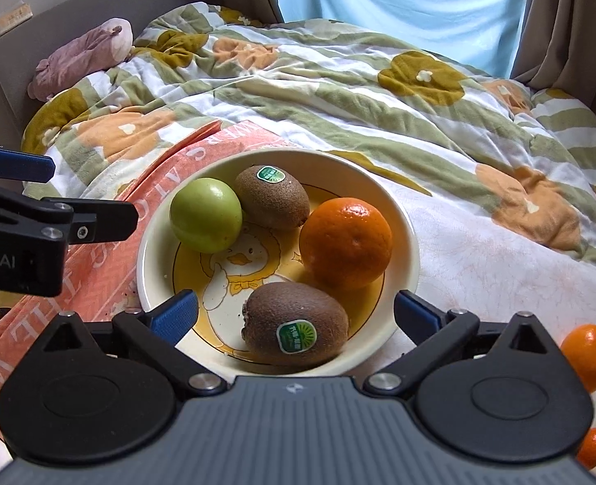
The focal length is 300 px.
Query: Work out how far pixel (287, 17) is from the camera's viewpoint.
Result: 124.0 centimeters
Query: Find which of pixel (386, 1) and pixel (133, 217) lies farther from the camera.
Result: pixel (386, 1)
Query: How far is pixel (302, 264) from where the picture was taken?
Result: 22.9 centimeters
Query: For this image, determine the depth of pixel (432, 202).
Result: 27.8 centimeters
